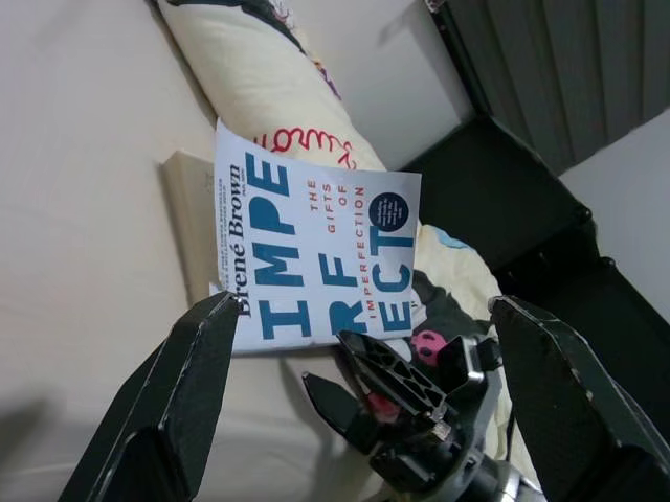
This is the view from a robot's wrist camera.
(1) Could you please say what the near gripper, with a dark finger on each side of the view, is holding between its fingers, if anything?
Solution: Nothing that can be seen
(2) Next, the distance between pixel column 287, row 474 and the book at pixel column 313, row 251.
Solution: 0.146 m
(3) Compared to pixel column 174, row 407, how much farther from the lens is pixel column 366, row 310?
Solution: 0.267 m
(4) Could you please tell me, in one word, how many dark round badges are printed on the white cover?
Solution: One
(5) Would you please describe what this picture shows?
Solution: A white cover with large blue lettering stands on a pale surface near a cream cushion with red writing, with dark gripper parts in the foreground.
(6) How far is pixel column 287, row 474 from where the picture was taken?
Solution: 0.246 m
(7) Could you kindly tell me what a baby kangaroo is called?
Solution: A joey
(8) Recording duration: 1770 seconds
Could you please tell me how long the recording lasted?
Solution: The recording lasted 1770 seconds.
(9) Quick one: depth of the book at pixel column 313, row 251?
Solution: 0.313 m
